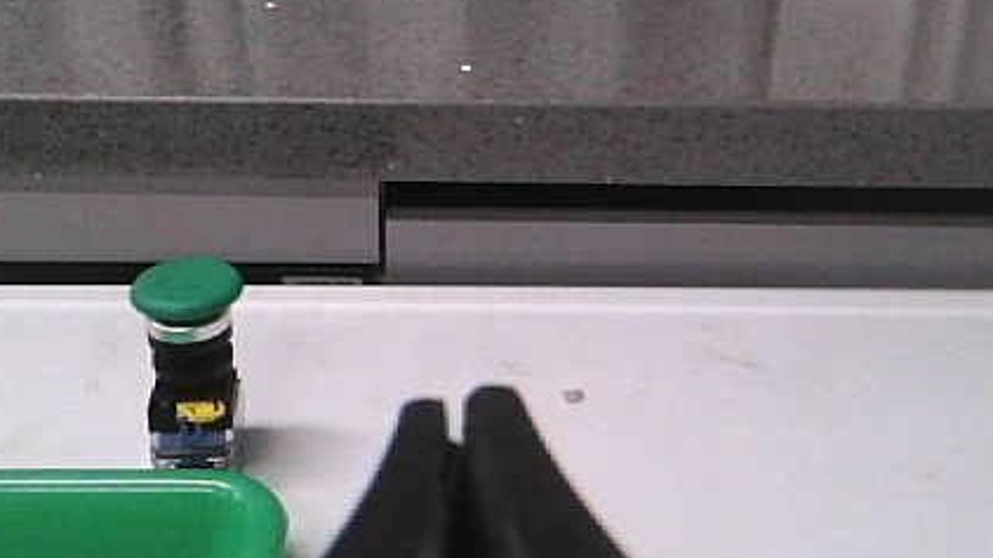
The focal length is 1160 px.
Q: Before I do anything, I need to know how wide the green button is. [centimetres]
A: About 3.7 cm
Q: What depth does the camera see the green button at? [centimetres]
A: About 40.1 cm
